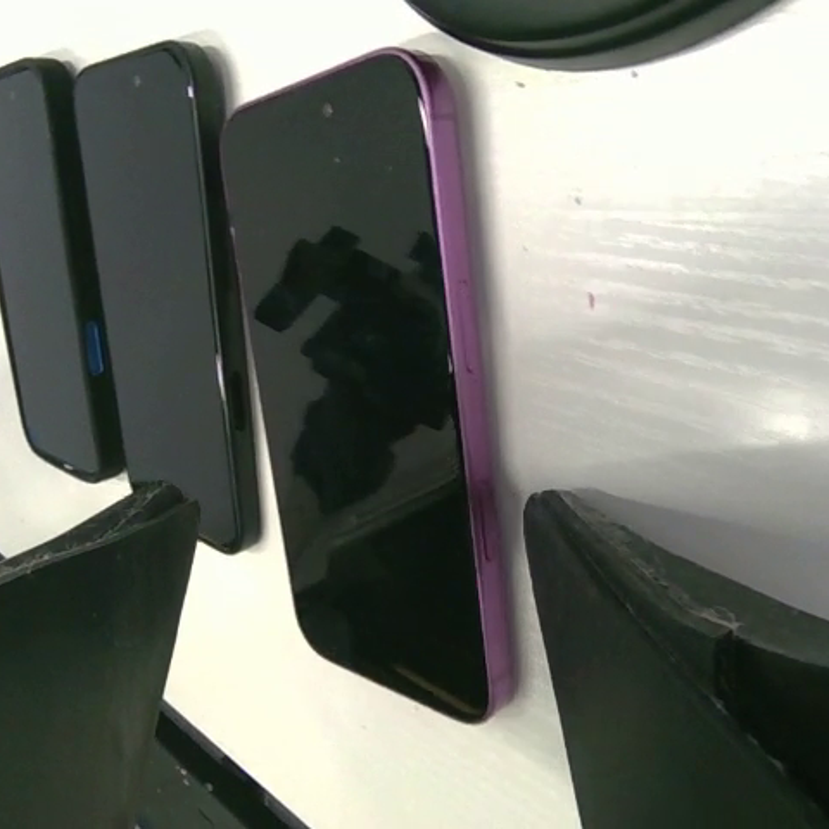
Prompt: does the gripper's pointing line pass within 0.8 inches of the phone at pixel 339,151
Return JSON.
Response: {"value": false}

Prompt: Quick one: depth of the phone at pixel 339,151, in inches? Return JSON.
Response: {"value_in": 6.4}

